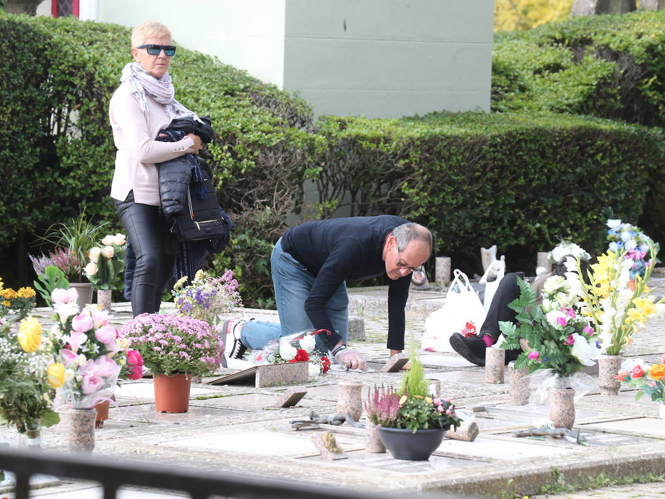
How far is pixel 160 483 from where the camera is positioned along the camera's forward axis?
3.03 meters

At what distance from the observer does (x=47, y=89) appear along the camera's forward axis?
22403 mm

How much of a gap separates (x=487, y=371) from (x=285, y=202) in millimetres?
7914

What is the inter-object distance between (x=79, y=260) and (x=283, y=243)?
17.5ft

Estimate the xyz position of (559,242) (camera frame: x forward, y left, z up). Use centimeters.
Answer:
(2628, -262, 8)

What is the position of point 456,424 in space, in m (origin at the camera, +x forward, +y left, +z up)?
(8.94, -0.49, -0.69)

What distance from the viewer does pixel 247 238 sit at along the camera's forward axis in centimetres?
2098

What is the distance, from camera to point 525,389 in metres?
11.9

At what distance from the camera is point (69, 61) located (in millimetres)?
22278

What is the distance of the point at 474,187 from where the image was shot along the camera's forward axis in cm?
2411

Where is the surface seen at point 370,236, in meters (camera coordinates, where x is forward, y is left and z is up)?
(13.05, -0.21, 0.07)

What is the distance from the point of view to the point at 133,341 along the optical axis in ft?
35.3

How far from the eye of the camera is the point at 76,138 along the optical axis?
22.7 m

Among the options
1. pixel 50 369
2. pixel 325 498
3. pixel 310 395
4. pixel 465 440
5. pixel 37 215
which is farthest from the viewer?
pixel 37 215

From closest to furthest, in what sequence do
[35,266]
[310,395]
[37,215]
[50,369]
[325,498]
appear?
[325,498] → [50,369] → [310,395] → [35,266] → [37,215]

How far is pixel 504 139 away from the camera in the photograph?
80.0 ft

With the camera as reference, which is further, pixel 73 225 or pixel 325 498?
pixel 73 225

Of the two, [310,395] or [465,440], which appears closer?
[465,440]

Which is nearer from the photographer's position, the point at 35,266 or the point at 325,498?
the point at 325,498

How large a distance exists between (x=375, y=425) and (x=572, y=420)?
5.43ft

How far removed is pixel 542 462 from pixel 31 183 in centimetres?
1395

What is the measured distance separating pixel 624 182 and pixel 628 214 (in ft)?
2.15

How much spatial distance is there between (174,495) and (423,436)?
1.49m
